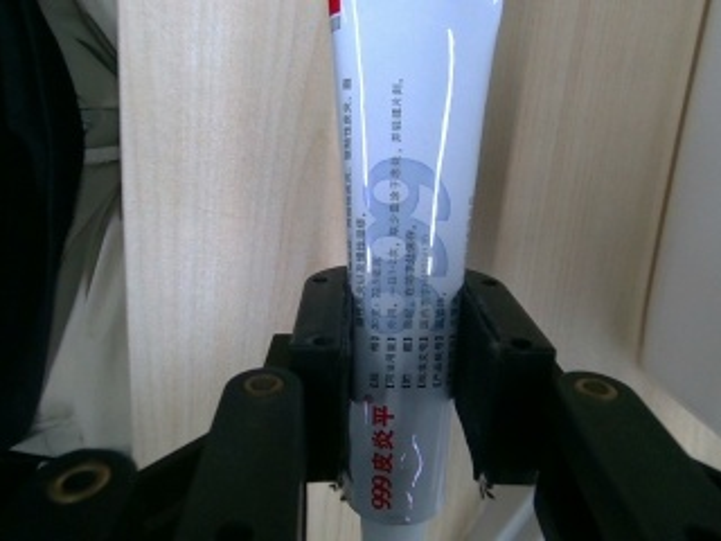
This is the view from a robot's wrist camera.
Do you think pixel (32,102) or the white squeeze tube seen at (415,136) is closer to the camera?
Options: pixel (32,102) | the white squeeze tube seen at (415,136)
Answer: the white squeeze tube seen at (415,136)
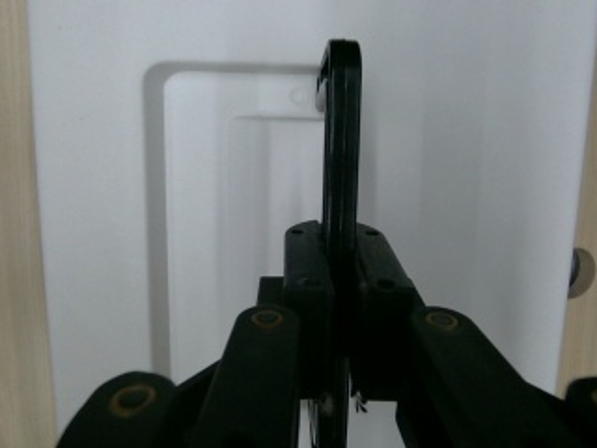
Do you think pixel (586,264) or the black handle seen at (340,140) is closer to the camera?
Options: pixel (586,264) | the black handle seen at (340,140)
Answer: the black handle seen at (340,140)
